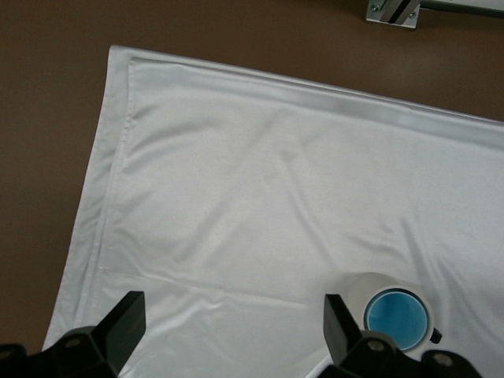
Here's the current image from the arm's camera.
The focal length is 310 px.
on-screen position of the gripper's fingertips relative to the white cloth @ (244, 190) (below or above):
Below
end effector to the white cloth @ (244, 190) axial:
13.2 inches
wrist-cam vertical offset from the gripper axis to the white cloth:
Up: 1.4 inches
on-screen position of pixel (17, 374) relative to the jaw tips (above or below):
Below
